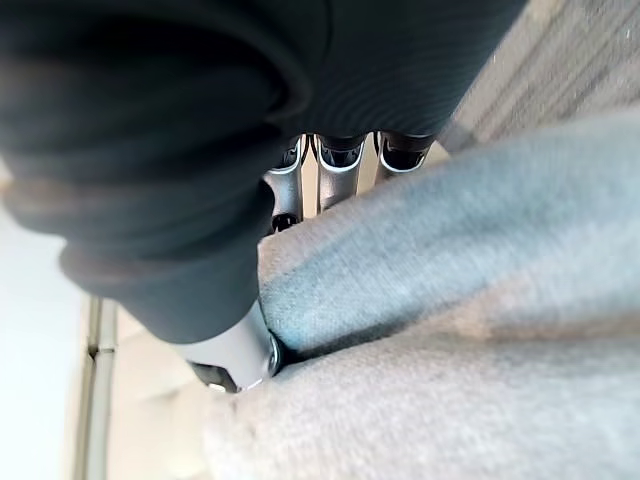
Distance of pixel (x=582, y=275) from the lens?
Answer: 8.6cm
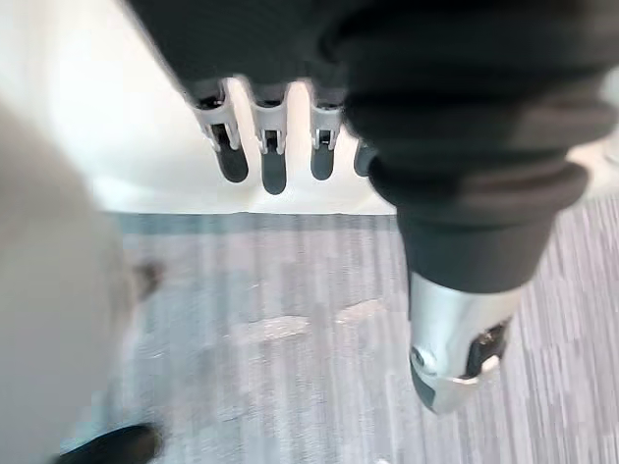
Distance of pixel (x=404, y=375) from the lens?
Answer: 73.4cm
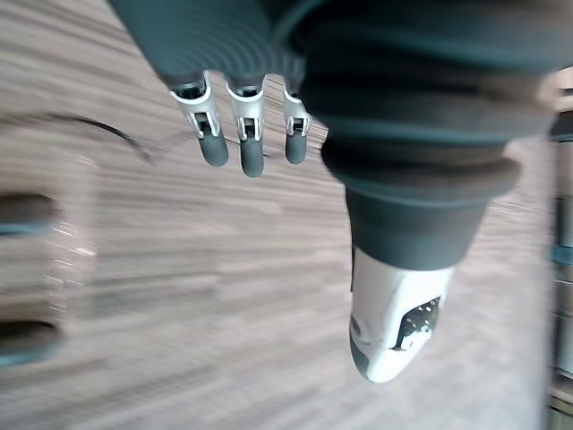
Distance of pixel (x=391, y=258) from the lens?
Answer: 7.0cm
